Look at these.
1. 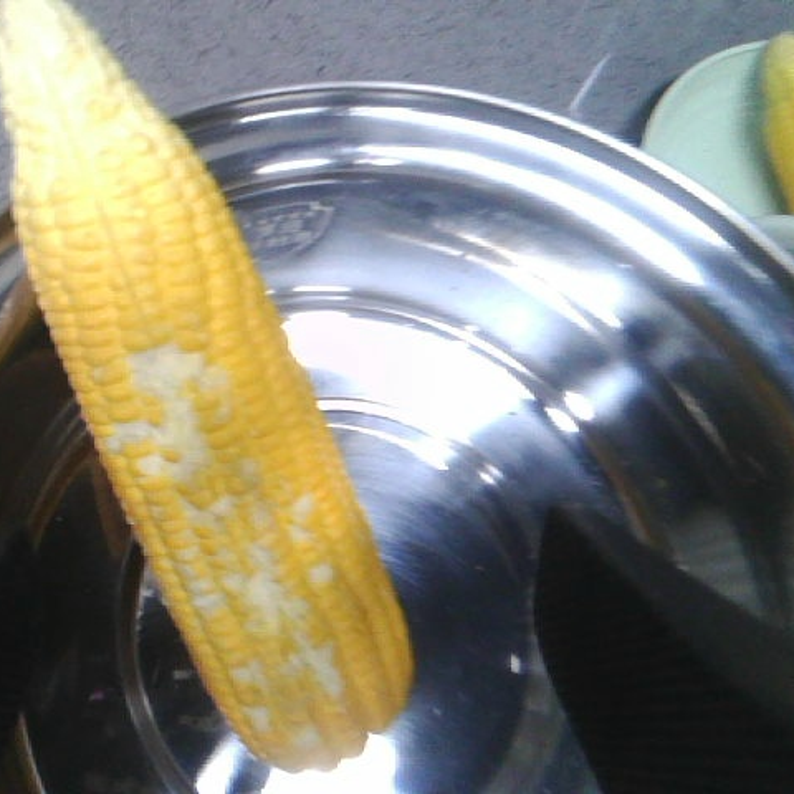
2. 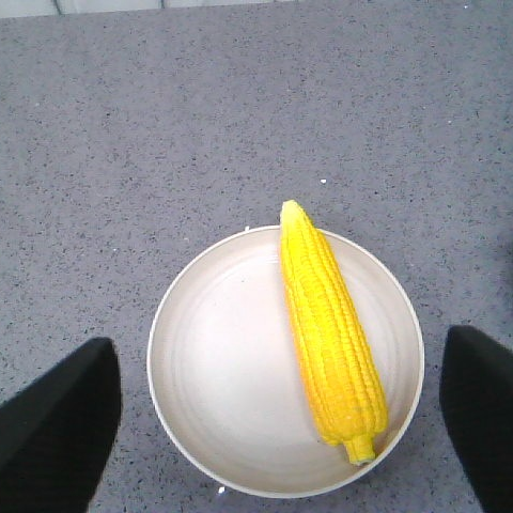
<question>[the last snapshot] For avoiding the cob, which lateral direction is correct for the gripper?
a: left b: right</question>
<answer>a</answer>
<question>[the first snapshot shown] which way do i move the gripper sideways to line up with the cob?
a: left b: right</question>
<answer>a</answer>
